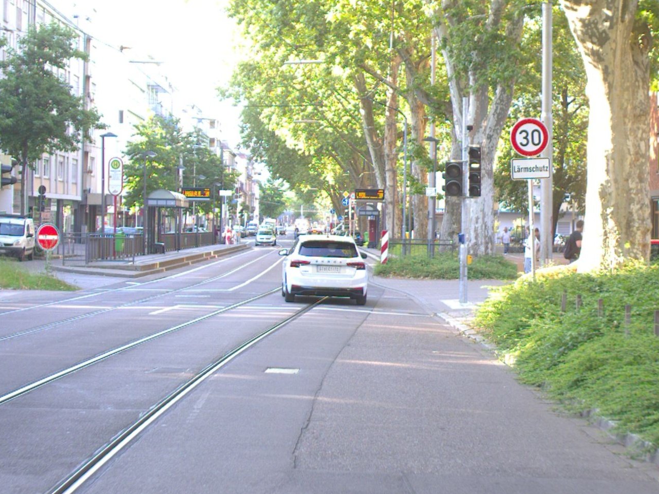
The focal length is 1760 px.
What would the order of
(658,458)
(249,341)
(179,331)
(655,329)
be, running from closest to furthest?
(658,458), (655,329), (249,341), (179,331)

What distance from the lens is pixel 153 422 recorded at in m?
13.8

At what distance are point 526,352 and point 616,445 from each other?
28.6 feet

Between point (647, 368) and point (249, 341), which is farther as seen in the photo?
point (249, 341)

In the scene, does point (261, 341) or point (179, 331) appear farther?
point (179, 331)

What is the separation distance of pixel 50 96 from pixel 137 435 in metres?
64.3

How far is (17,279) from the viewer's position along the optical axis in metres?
42.0

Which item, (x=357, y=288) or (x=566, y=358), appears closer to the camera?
(x=566, y=358)

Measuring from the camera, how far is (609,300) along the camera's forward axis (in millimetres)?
20171

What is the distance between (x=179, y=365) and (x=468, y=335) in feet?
28.4

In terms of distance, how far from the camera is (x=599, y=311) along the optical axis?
19707 millimetres

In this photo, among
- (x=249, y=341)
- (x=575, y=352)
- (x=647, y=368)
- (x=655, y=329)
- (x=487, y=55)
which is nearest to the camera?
(x=647, y=368)

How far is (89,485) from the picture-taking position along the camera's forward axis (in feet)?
34.6

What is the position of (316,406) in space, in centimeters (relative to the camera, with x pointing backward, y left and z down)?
(-1537, 12, 138)

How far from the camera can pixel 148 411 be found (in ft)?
48.1

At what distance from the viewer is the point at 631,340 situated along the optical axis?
1746 centimetres

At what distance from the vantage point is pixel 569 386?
674 inches

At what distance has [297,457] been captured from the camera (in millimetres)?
11913

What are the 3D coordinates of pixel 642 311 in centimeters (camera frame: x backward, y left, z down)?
(-1759, -314, 64)

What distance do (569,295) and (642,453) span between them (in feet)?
37.0

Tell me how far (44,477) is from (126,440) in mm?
2085

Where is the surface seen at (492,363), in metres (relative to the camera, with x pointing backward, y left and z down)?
(-21.24, -1.97, 1.40)

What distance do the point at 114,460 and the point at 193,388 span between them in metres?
4.99
